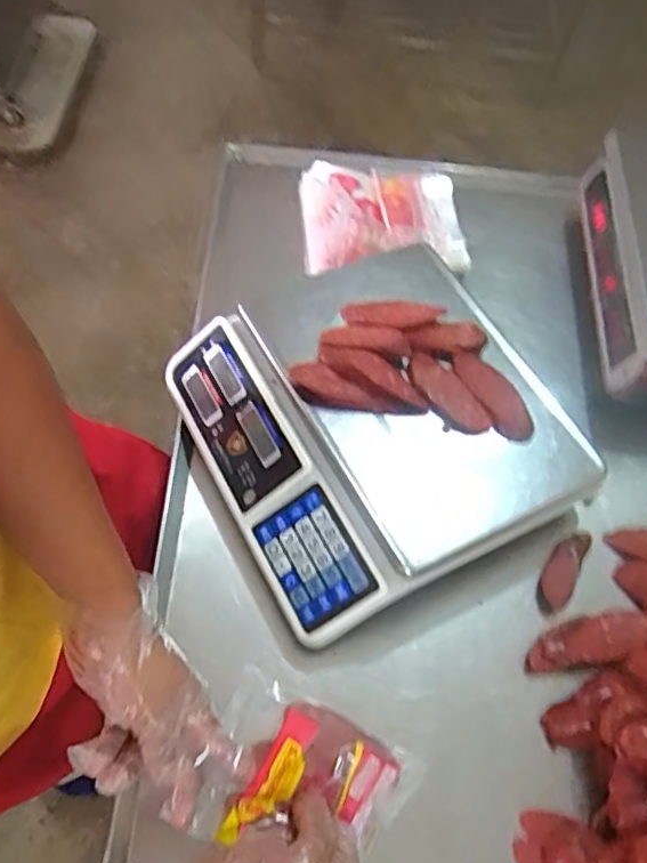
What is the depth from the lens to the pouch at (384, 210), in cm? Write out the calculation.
Edges: (301, 217), (457, 217)
Physical size across the line of sight: about 19.7 cm
Size in pixels = 457 - 301 = 156 px
Focal length: about 660 px
Depth = focal length * physical size / size in pixels = 660 * 19.7 / 156 = 83.3 cm
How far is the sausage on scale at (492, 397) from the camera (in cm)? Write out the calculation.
Edges: (463, 352), (526, 441)
Physical size across the line of sight: about 10.4 cm
Size in pixels = sqrt((526 - 463)^2 + (441 - 352)^2) = 109 px
Depth = focal length * physical size / size in pixels = 660 * 10.4 / 109 = 63.0 cm
